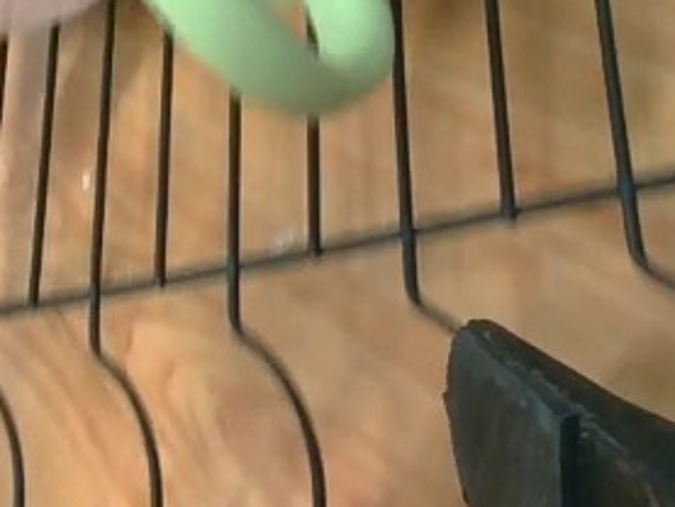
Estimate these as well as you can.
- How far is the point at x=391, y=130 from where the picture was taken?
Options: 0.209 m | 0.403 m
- 0.209 m
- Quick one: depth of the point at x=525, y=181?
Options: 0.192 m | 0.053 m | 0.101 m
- 0.192 m
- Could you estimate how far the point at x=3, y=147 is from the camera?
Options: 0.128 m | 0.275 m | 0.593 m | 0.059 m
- 0.275 m
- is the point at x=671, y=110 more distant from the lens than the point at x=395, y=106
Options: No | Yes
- No
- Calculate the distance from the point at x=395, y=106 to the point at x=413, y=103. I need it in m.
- 0.003 m
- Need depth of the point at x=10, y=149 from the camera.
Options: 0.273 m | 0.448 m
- 0.273 m
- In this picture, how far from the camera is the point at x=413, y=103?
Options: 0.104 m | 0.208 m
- 0.208 m
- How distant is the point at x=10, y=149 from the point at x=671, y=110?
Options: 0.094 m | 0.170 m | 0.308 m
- 0.170 m
